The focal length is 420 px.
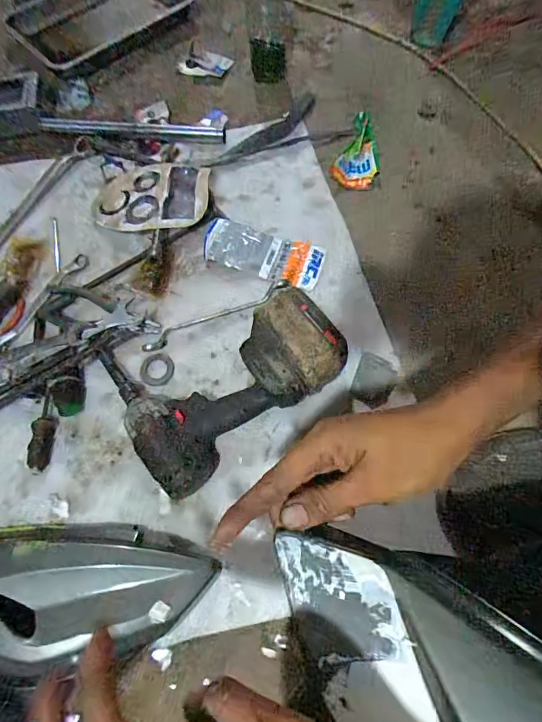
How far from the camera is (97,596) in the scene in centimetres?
40.8

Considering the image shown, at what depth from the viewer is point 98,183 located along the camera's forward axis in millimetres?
709

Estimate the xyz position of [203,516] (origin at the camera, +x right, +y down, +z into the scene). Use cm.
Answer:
(-7.9, 18.1, 48.5)

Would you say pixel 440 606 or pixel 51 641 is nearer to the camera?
pixel 440 606

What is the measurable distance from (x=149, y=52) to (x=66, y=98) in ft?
0.601

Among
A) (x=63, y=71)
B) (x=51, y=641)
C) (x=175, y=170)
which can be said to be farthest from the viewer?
(x=63, y=71)

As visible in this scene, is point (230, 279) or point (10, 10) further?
point (10, 10)

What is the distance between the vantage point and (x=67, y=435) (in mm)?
530

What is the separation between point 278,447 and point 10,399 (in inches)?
13.80

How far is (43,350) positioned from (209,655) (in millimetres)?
412

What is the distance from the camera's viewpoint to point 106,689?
18.5cm

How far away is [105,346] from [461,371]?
45.0 centimetres

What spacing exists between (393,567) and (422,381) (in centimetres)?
28.9

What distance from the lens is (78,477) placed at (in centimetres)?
50.7

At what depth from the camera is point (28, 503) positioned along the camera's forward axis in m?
0.491

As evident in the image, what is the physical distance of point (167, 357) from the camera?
566 mm

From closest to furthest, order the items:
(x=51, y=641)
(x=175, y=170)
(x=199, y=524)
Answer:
(x=51, y=641)
(x=199, y=524)
(x=175, y=170)

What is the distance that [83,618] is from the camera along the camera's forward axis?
39.7 centimetres

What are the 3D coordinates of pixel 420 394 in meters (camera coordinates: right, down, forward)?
(0.180, 0.040, 0.503)

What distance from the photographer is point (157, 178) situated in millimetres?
670

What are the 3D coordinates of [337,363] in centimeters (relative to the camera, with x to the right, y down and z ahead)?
(7.3, 0.3, 46.3)

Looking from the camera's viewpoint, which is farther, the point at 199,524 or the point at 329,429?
the point at 199,524

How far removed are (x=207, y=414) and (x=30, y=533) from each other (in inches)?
9.35
